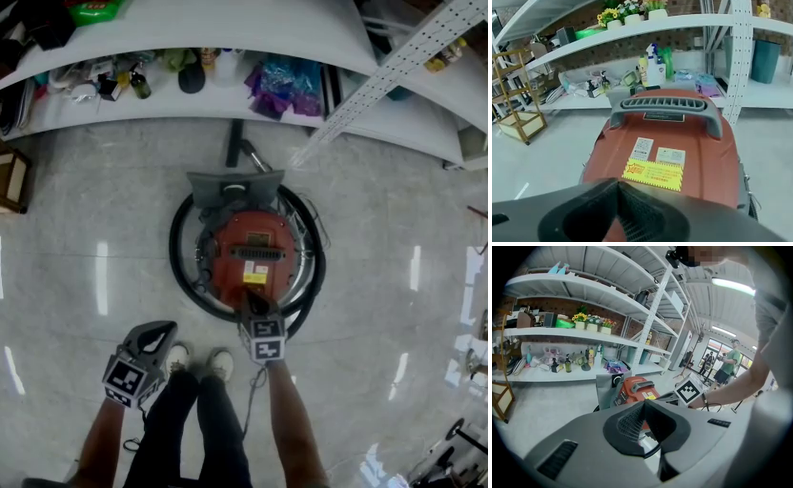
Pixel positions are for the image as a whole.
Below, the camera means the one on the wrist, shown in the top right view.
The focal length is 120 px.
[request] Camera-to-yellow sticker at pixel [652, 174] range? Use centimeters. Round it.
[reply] 13
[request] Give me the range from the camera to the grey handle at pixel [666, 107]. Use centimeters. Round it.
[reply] 14
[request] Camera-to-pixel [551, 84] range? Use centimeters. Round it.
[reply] 116
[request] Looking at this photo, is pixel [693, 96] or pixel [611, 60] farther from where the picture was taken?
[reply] pixel [611, 60]
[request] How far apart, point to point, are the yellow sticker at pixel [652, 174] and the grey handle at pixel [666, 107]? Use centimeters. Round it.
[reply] 7
